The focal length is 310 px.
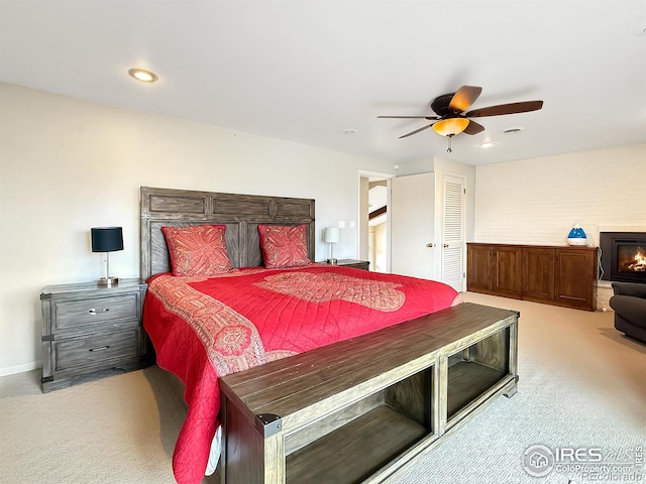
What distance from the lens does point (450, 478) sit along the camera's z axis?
4.91 feet

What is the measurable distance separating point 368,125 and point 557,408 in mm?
3019

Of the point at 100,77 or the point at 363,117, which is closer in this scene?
the point at 100,77

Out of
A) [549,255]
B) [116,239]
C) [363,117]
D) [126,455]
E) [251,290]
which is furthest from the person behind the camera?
[549,255]

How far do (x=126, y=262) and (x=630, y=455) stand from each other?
3.95 metres

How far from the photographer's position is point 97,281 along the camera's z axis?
2.76 m

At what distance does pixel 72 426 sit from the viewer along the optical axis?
1.88 metres

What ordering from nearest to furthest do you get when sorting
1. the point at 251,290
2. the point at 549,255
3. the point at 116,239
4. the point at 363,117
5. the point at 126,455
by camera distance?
the point at 126,455 < the point at 251,290 < the point at 116,239 < the point at 363,117 < the point at 549,255

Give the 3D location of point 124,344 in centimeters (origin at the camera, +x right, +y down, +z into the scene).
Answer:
(-167, 86, 258)

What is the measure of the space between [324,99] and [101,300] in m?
2.56

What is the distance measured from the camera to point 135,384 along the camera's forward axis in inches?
93.8

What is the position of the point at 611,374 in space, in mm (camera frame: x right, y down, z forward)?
(2337, 1077, 2488)

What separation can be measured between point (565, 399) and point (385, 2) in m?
2.79

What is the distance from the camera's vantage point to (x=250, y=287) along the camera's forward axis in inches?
92.0

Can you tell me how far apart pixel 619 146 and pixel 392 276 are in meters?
4.18

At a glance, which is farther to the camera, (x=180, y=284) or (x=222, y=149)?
(x=222, y=149)

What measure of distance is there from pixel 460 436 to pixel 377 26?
8.10 ft

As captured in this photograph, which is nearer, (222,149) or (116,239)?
(116,239)

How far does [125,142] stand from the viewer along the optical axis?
118 inches

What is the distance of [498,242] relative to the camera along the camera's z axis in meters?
5.59

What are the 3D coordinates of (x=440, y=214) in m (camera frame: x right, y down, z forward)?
(1.94, -0.46, 5.06)

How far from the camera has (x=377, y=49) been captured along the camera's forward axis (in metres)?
2.05

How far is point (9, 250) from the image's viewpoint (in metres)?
2.53
